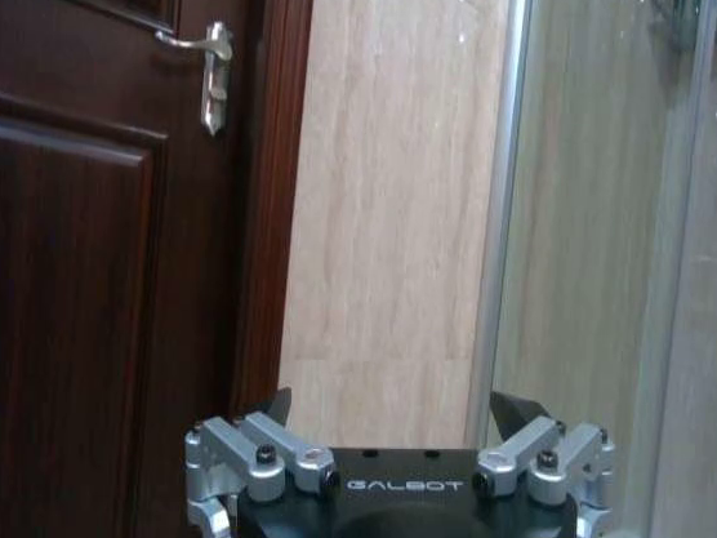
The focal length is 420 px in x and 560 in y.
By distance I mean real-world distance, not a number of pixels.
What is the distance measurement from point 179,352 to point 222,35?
0.42m

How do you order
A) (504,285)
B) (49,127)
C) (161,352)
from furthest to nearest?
(504,285) > (161,352) > (49,127)

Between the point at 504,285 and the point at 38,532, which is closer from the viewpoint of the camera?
the point at 38,532

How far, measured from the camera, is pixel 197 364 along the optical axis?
771mm

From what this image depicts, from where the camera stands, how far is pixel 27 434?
66.5 cm

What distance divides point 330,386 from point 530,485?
0.69 m

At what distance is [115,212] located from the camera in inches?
27.19

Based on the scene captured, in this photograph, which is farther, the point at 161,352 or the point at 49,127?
the point at 161,352

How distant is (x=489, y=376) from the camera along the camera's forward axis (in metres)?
0.96

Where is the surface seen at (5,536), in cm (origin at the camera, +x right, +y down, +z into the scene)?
(-54.0, 30.7, 66.5)

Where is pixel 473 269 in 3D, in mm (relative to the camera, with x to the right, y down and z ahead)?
(269, -1, 969)

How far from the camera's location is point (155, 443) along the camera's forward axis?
0.75 m

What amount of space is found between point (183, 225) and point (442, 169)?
0.52m

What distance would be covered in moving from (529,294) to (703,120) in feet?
1.52

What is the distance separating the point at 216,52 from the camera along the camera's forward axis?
728mm

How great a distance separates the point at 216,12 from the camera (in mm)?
736

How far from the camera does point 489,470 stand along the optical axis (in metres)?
0.13

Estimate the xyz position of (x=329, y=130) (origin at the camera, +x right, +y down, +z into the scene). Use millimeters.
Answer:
(-51, -187, 757)

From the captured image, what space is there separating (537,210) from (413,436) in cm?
51.2

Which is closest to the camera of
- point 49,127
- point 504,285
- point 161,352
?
point 49,127

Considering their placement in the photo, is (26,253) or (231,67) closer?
(26,253)

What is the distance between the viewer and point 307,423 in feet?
2.55

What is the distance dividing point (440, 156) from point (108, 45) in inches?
24.22
